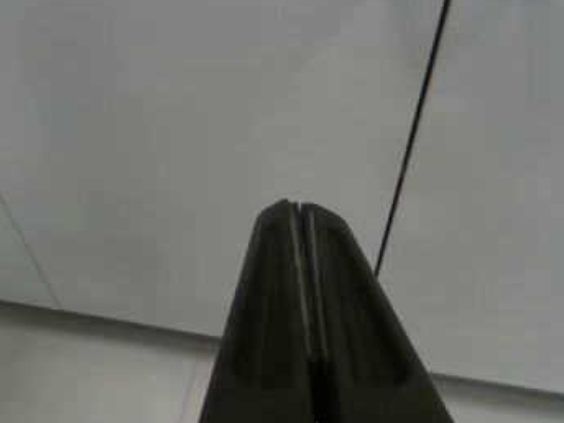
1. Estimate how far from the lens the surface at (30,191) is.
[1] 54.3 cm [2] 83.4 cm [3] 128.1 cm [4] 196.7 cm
[1]
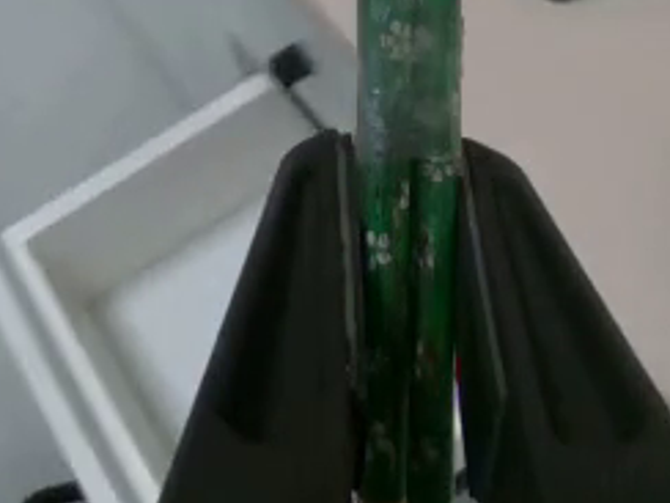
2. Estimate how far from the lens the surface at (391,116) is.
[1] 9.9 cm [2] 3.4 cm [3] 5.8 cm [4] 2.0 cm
[1]
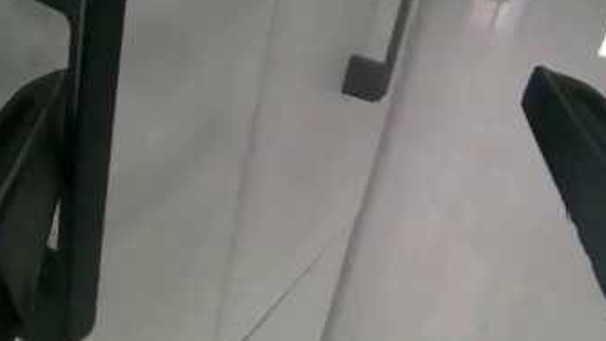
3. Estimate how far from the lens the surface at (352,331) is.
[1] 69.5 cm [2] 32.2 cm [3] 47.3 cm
[1]
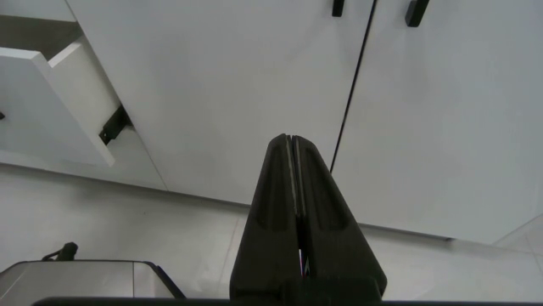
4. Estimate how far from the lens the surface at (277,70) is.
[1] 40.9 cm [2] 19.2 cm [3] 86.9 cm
[1]
